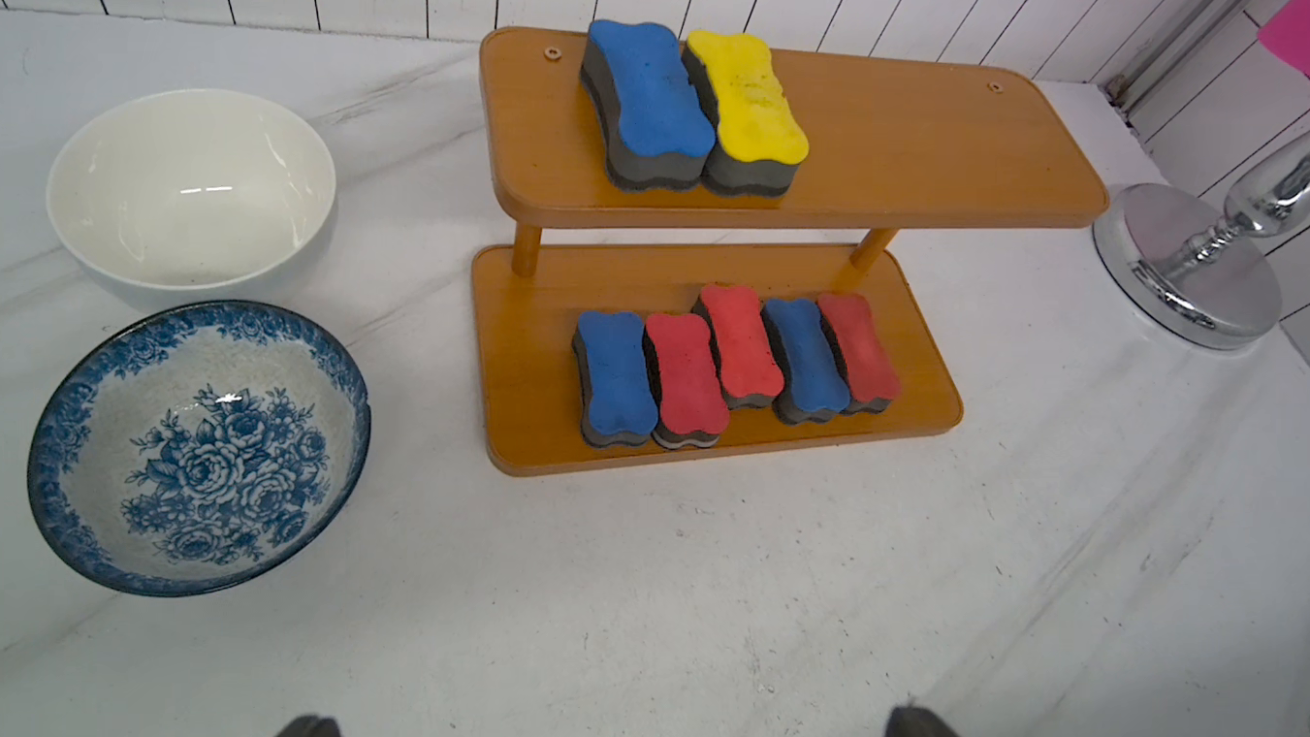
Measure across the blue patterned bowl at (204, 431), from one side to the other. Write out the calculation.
Actual size ~ 11.1 cm
Opposite edges: (136, 323), (261, 573)
Apparent size = sqrt((261 - 136)**2 + (573 - 323)**2) = 280 px
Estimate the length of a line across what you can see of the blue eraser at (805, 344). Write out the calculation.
Actual size ~ 7.2 cm
Opposite edges: (800, 298), (814, 421)
Apparent size = sqrt((814 - 800)**2 + (421 - 298)**2) = 124 px
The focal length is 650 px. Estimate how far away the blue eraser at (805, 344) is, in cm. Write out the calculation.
Distance = focal length * actual size / apparent size = 650 * 7.2 / 124 = 37.7 cm
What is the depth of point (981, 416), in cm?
41.8
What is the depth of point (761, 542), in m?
0.34
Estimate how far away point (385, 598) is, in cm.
29.2
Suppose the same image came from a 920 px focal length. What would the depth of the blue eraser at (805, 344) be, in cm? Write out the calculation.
Distance = focal length * actual size / apparent size = 920 * 7.2 / 124 = 53.4 cm
